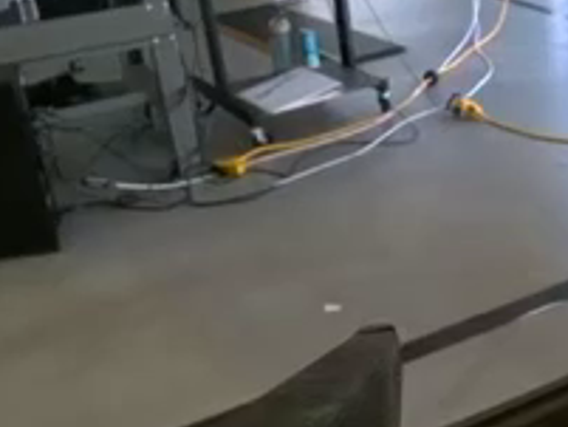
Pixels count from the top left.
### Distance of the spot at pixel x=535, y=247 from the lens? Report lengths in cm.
212.7 cm

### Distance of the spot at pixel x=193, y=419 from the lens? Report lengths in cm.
181.3 cm

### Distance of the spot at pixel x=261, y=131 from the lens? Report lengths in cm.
307.1 cm

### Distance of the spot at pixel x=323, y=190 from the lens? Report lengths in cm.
268.2 cm

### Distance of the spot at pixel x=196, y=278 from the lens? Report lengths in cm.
232.8 cm

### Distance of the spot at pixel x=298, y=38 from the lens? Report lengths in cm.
352.3 cm

